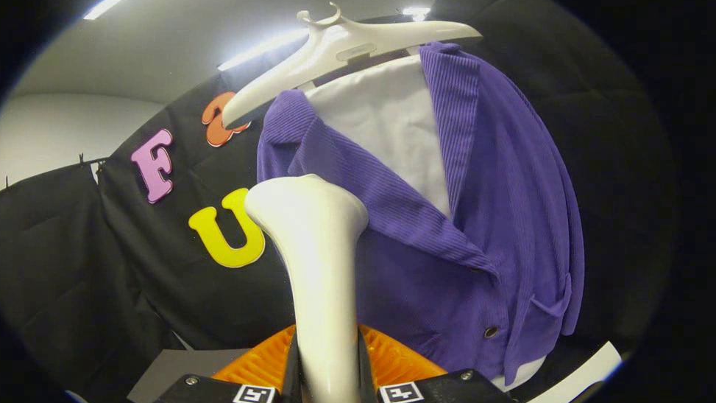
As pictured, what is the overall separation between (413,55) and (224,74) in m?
0.926

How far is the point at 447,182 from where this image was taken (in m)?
0.214

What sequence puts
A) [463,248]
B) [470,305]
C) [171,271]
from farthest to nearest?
[171,271], [470,305], [463,248]

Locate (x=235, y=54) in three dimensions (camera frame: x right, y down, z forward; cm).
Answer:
(-135.1, -208.7, 208.4)

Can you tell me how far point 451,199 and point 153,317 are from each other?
1.257 m

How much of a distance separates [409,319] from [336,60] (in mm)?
339

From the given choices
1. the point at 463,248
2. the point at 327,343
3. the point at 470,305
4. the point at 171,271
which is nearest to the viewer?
the point at 327,343

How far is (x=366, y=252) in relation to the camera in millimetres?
223

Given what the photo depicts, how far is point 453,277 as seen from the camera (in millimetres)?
213

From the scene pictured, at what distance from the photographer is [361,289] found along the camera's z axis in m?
0.229

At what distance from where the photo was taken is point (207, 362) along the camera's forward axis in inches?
13.42

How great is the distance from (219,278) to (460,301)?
891 mm

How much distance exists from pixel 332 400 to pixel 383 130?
0.792 ft

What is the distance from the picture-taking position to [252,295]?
794 mm

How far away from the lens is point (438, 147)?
218mm

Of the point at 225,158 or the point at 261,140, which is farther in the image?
the point at 225,158

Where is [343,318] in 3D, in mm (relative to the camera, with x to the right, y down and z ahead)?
(-6, 66, 106)

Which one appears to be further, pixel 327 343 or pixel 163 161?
pixel 163 161

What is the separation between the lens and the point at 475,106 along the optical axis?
0.633ft

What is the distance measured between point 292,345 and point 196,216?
89.9cm

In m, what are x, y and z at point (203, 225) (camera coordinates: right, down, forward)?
(-0.586, 0.096, 0.782)

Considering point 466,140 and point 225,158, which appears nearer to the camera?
point 466,140

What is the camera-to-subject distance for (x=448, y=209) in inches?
8.52
